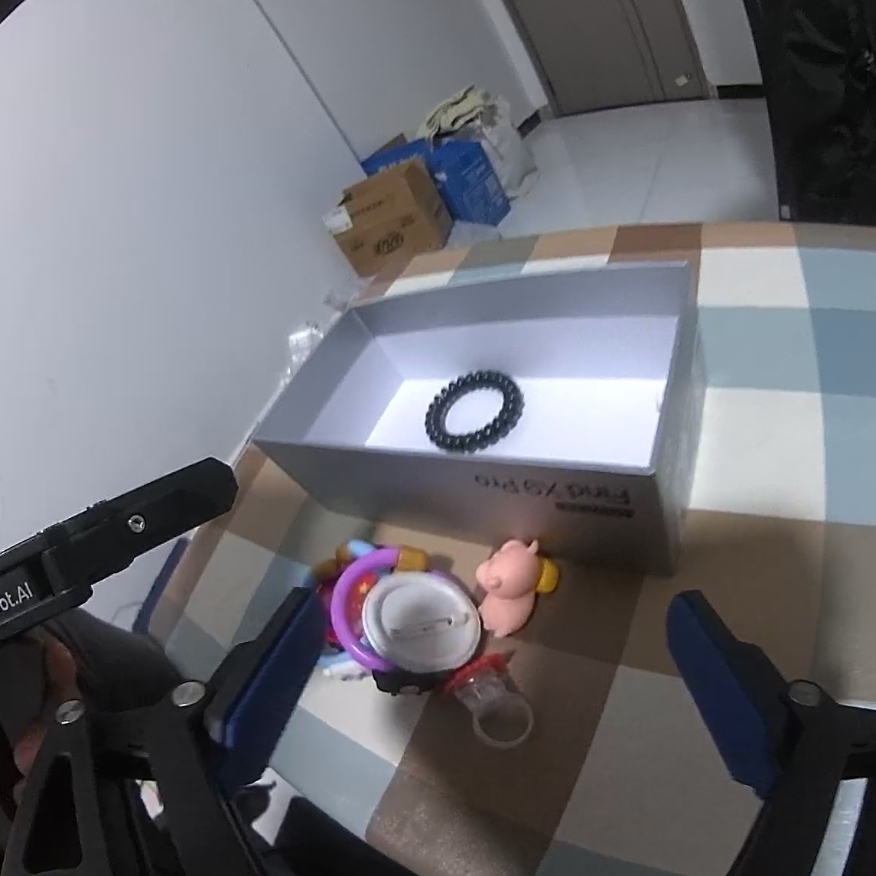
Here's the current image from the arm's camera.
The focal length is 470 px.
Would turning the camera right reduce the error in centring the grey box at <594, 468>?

yes

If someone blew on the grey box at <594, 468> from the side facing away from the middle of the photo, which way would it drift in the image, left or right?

left

